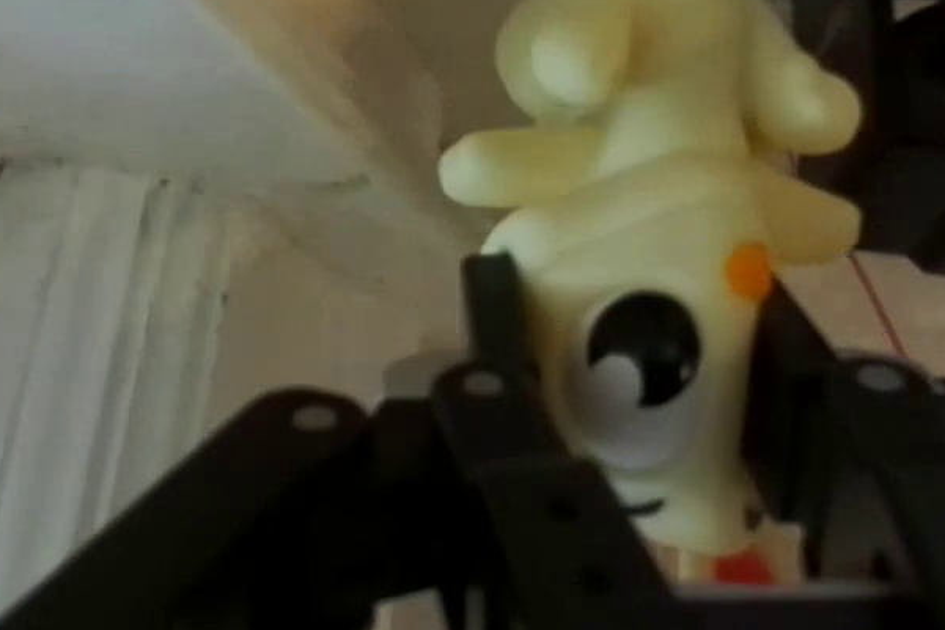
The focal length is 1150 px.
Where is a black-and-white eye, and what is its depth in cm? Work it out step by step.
Pixel: (632, 371)
Edge pixels: (629, 469), (638, 293)
Span in the image = sqrt((638 - 629)^2 + (469 - 293)^2) = 176 px
Real span: about 2.3 cm
Distance = focal length * real span / span in the image = 1150 * 2.3 / 176 = 15.0 cm
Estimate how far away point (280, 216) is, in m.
0.238
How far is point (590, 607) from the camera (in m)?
0.086
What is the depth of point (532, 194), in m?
0.162
